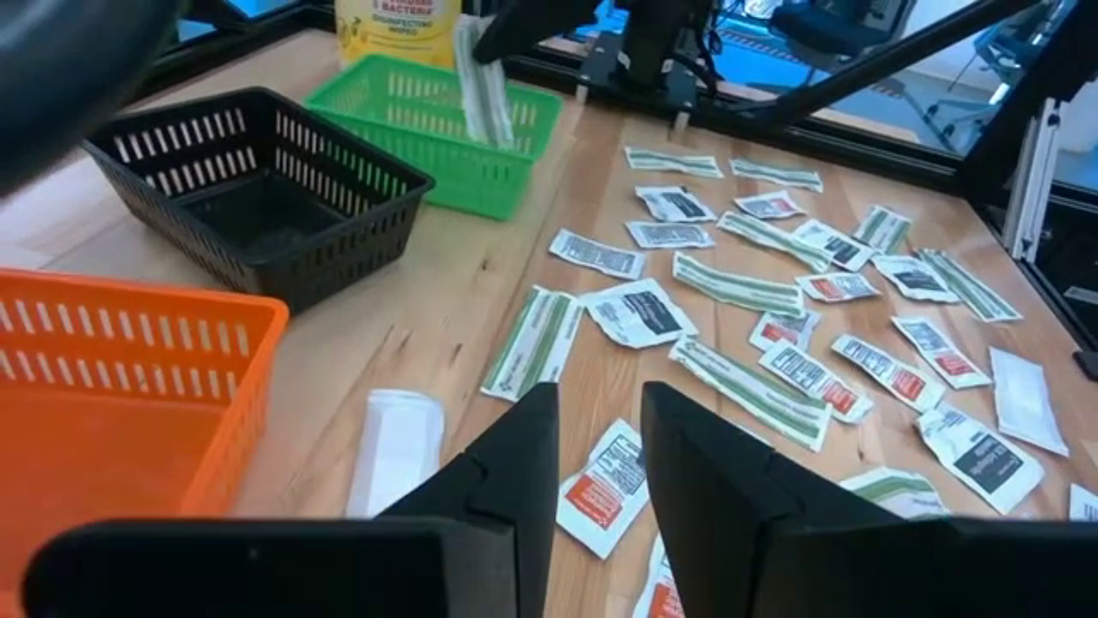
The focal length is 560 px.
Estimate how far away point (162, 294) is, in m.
0.21
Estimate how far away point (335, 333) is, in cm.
28.5
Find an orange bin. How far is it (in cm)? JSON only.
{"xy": [134, 361], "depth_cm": 22.4}
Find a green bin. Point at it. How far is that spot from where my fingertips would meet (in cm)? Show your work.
Where the fingertips would meet: pixel (604, 411), depth: about 11.0 cm
Green bin: pixel (390, 100), depth: about 44.5 cm
Forward = object depth - fingertip depth = 44.5 - 11.0 = 33.5 cm
Right of the fingertips: about -14.1 cm
Down from the fingertips: about -19.1 cm
Distance = sqrt(forward^2 + right^2 + down^2) = sqrt(33.5^2 + (-14.1)^2 + (-19.1)^2) = 41.1 cm
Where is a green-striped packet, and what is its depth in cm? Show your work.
Location: (532, 359)
Edges: (509, 335), (565, 363)
Apparent span = sqrt((565 - 509)^2 + (363 - 335)^2) = 63 px
Actual span: about 3.5 cm
Depth = focal length * actual span / apparent span = 560 * 3.5 / 63 = 31.1 cm
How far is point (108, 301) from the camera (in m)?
0.21
